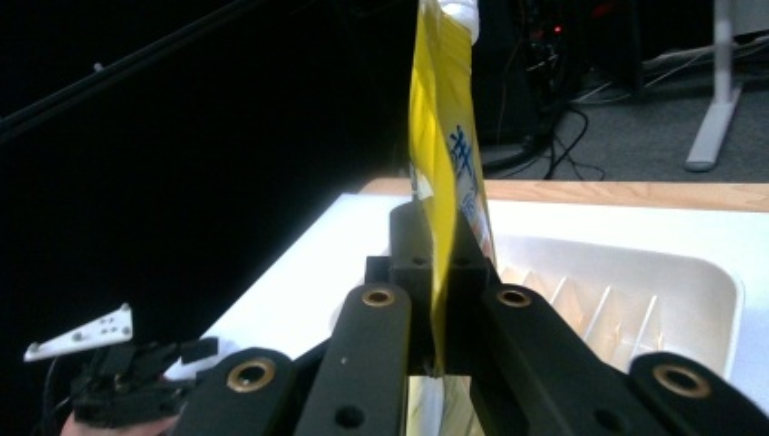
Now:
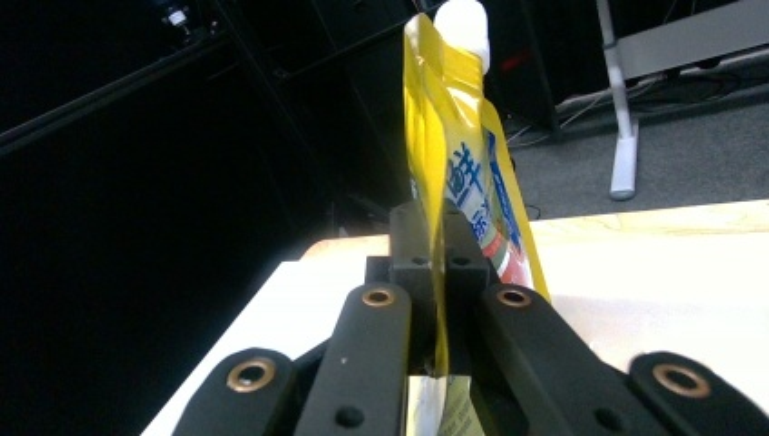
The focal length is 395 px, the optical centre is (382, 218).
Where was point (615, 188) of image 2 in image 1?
[693, 158]
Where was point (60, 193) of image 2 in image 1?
[163, 115]
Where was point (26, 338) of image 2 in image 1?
[138, 233]
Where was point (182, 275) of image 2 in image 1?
[256, 197]
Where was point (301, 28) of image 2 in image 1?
out of view
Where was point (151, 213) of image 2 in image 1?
[233, 139]
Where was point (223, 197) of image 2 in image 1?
[295, 130]
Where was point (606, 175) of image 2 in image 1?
[687, 143]
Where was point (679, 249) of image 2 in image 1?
[690, 220]
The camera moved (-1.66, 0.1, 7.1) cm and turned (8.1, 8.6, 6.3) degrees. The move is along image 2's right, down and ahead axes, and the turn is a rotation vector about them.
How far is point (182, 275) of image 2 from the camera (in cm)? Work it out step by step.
In image 1: (256, 197)
Lens distortion: small
With the camera's turn undone = (256, 197) rotated by (-8.1, -8.6, -6.3) degrees = (188, 272)
Disparity in x = 188 - 182 = 6 px, too small to triangulate
Estimated depth: about 106.4 cm
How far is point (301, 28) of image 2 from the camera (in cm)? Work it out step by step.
In image 1: out of view, so can't triangulate
Estimated depth: about 128.1 cm
